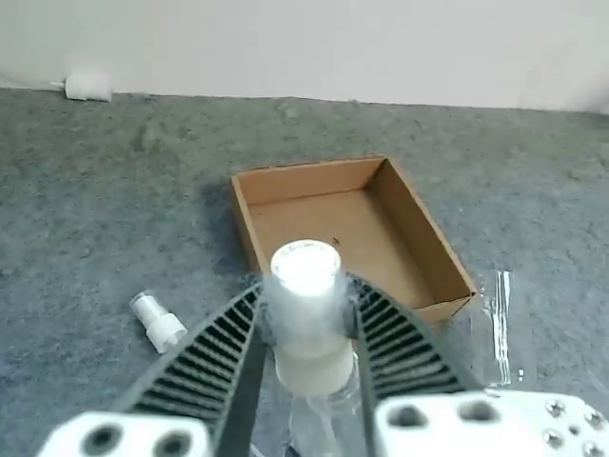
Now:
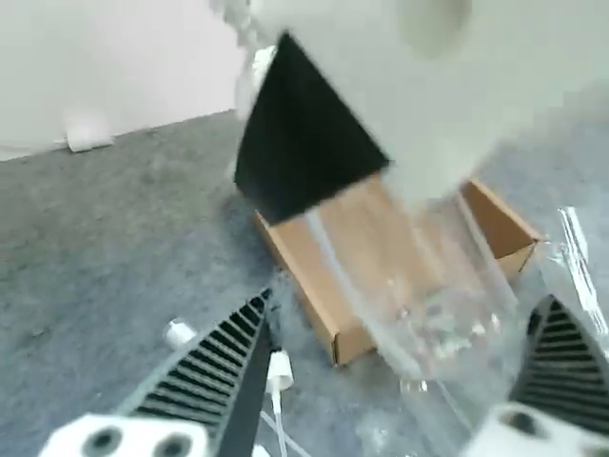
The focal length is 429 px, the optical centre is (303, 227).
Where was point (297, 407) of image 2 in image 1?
hidden
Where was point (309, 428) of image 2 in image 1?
hidden
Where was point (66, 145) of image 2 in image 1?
[62, 89]
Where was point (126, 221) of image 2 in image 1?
[109, 182]
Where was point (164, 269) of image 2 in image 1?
[139, 239]
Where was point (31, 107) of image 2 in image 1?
[37, 43]
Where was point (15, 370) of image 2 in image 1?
out of view
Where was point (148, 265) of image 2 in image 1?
[125, 231]
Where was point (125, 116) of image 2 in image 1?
[127, 76]
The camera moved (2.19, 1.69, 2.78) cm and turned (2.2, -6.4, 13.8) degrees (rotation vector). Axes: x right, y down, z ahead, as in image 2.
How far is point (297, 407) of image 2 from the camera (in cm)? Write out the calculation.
Same point in image 1: hidden, so can't triangulate
Depth by eye ≈ 26.0 cm
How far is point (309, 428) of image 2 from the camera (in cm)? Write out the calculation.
Same point in image 1: hidden, so can't triangulate
Depth by eye ≈ 25.2 cm
